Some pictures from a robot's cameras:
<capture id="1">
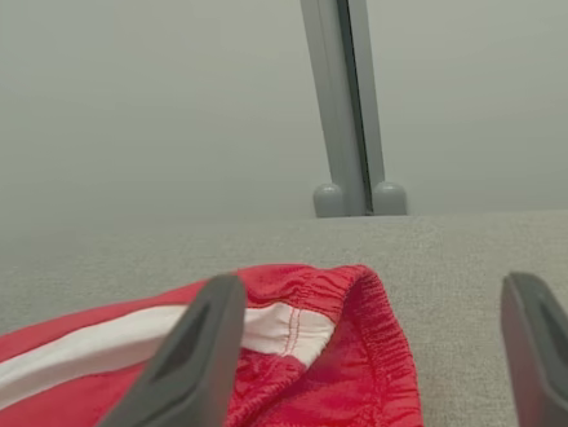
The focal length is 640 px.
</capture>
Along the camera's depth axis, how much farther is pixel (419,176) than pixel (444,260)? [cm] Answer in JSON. {"result_cm": 38}
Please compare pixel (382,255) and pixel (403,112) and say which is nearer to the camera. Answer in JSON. {"result": "pixel (382,255)"}
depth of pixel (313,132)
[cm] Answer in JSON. {"result_cm": 75}
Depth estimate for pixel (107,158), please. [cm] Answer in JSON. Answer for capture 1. {"result_cm": 83}
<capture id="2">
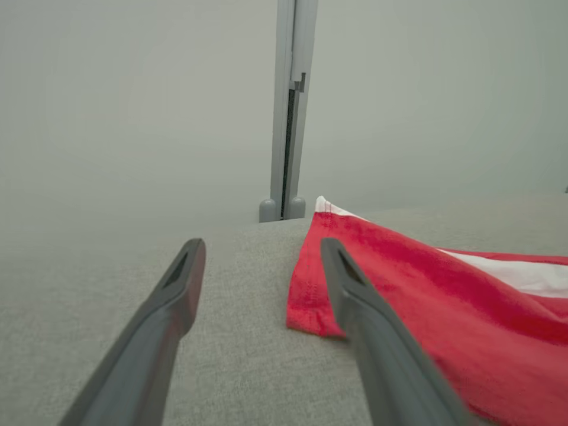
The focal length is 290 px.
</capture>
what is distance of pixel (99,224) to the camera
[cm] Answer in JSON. {"result_cm": 59}
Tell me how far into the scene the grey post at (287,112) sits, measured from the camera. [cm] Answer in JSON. {"result_cm": 61}
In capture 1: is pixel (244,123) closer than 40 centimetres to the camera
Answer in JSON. {"result": false}
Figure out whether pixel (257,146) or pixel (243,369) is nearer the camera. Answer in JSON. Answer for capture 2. {"result": "pixel (243,369)"}
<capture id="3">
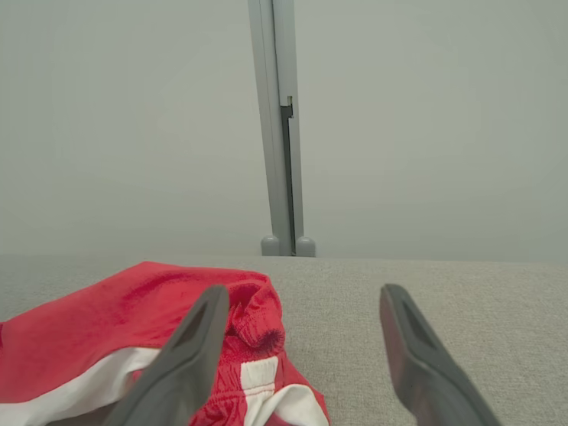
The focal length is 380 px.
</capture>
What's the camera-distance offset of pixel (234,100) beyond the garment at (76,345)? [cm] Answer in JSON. {"result_cm": 46}
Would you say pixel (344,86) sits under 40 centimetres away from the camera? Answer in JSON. {"result": false}
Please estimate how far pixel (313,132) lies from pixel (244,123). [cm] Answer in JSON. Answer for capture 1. {"result_cm": 8}
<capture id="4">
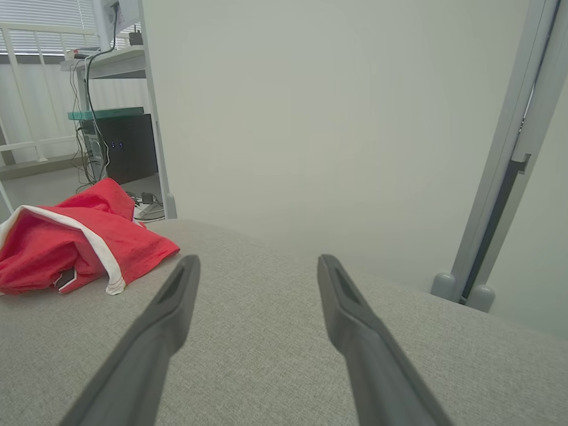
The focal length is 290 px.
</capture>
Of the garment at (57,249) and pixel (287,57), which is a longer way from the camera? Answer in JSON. {"result": "pixel (287,57)"}
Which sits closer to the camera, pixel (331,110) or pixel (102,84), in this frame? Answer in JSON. {"result": "pixel (331,110)"}
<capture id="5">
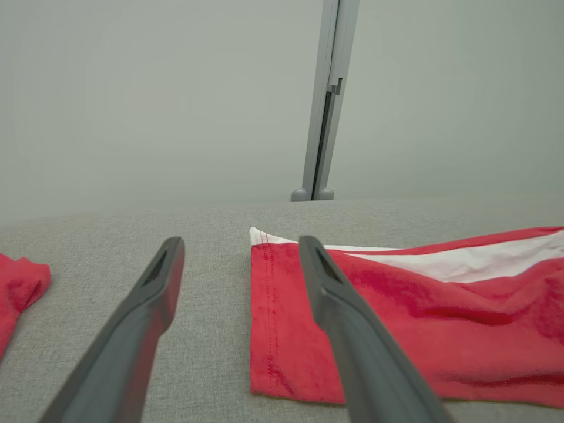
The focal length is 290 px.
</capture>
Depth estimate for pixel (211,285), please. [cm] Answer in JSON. {"result_cm": 26}
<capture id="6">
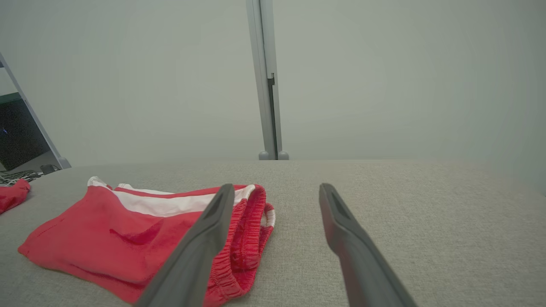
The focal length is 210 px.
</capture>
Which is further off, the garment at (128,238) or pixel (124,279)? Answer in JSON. {"result": "garment at (128,238)"}
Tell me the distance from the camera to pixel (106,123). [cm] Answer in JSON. {"result_cm": 83}
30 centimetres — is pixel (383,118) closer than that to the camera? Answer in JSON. {"result": false}
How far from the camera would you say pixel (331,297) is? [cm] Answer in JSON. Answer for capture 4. {"result_cm": 9}
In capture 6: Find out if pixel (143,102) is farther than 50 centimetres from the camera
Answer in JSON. {"result": true}
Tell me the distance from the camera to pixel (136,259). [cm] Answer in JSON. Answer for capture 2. {"result_cm": 27}
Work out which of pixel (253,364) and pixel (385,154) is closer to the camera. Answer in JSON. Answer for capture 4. {"result": "pixel (253,364)"}
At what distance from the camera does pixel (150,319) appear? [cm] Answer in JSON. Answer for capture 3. {"result_cm": 23}
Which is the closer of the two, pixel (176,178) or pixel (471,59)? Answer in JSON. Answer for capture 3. {"result": "pixel (471,59)"}
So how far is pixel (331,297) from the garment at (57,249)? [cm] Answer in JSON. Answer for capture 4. {"result_cm": 36}
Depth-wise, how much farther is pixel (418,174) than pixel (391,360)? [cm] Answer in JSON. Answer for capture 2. {"result_cm": 72}
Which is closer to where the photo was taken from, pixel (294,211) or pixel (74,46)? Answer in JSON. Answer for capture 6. {"result": "pixel (294,211)"}
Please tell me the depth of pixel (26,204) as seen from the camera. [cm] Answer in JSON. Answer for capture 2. {"result_cm": 52}
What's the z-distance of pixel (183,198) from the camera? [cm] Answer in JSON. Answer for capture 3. {"result_cm": 79}
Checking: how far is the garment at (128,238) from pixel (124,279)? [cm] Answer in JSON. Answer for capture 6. {"result_cm": 5}
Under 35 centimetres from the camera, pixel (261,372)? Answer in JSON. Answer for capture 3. {"result": true}
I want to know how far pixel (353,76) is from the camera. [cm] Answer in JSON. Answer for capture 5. {"result_cm": 67}
